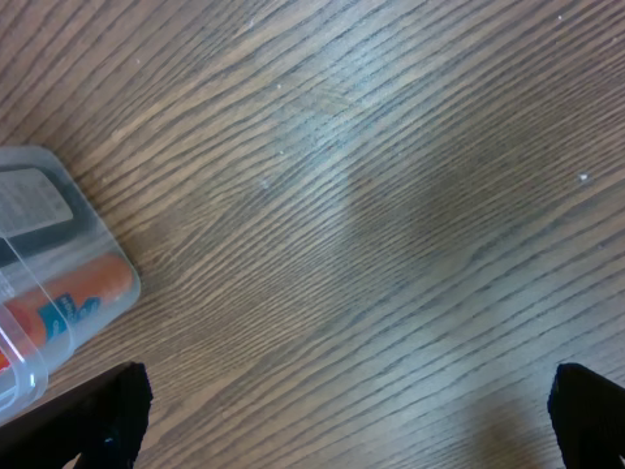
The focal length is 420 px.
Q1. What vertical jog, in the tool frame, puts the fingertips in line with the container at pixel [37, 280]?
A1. 3.2 cm down

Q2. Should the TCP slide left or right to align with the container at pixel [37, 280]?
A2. left

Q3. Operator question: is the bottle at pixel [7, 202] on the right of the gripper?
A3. nope

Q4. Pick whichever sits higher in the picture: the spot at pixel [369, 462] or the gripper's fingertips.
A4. the gripper's fingertips

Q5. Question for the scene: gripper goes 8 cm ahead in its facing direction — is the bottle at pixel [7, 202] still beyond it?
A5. yep

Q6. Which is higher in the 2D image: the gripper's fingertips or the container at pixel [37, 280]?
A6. the container at pixel [37, 280]

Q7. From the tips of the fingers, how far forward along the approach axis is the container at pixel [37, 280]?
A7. 9.8 cm

